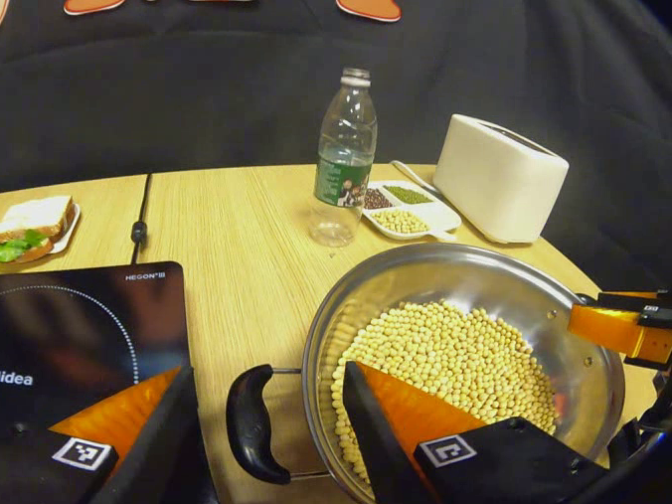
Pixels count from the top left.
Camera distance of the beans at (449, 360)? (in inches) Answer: I'd estimate 9.6 inches.
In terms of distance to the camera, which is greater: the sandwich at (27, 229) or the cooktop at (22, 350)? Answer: The sandwich is the farther one.
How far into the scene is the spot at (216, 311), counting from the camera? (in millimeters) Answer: About 264 millimeters.
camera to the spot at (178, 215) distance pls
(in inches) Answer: Close to 15.2 inches.
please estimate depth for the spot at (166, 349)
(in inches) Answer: The camera is 6.7 inches from the spot at (166, 349).
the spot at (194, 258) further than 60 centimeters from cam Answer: No
